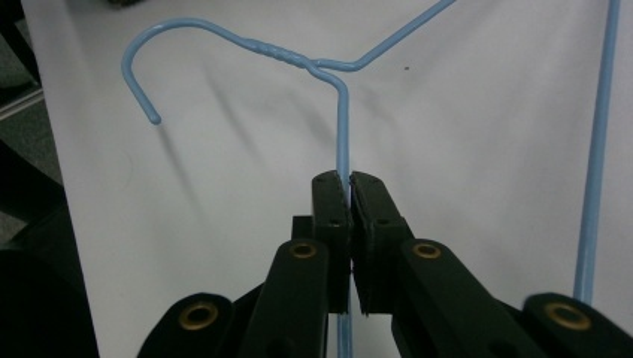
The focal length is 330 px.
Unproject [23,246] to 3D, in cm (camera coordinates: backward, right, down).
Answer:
(-29.1, -26.4, 6.2)

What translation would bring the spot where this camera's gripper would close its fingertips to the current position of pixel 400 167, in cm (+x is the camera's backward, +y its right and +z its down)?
(-3.9, 3.1, -1.2)

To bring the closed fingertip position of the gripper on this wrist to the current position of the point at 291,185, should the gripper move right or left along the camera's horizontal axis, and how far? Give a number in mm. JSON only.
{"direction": "left", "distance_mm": 20}

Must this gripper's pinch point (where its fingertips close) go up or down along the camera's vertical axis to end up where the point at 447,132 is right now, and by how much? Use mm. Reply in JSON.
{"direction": "up", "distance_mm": 29}

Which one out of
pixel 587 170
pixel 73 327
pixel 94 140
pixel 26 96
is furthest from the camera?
pixel 26 96

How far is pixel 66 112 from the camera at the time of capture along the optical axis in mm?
191

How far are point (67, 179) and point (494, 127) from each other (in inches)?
8.66

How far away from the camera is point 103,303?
0.145 metres

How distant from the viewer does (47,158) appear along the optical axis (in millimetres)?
1000

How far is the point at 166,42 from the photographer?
0.202m

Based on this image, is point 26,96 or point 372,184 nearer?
point 372,184

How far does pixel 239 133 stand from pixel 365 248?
113 millimetres

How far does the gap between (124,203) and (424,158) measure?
149 millimetres

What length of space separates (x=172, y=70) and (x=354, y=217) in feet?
0.522

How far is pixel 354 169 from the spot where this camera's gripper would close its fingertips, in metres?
0.044

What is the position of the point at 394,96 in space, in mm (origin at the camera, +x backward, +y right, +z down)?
(-166, 40, -42)

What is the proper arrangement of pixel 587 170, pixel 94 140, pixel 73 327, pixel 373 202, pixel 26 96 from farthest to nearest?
1. pixel 26 96
2. pixel 73 327
3. pixel 94 140
4. pixel 587 170
5. pixel 373 202

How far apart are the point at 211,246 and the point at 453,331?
122mm

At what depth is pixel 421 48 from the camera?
17.5 centimetres

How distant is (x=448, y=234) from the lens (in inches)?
5.39

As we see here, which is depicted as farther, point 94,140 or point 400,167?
point 94,140

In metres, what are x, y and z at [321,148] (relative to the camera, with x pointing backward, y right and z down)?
(-0.160, 0.003, -0.015)

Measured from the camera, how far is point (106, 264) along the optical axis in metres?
0.152

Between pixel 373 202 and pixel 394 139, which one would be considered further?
pixel 394 139

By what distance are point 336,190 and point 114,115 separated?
0.158 metres

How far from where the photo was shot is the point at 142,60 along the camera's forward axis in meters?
0.199

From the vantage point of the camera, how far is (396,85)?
168mm
